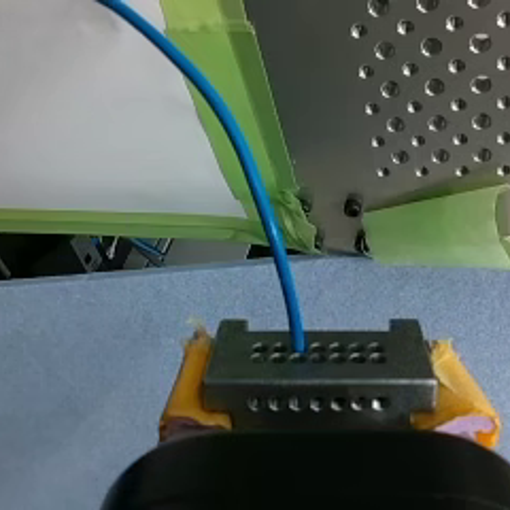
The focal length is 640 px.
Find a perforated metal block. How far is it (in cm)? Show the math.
Pixel: (351, 385)
Endpoints: (207, 375), (432, 375)
Apparent span = 432 - 207 = 225 px
True span ≈ 3.9 cm
Distance from the camera = focal length * true span / apparent span = 640 * 3.9 / 225 = 11.1 cm
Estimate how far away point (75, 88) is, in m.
0.34
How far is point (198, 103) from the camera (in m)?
0.33
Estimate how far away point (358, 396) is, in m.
0.11
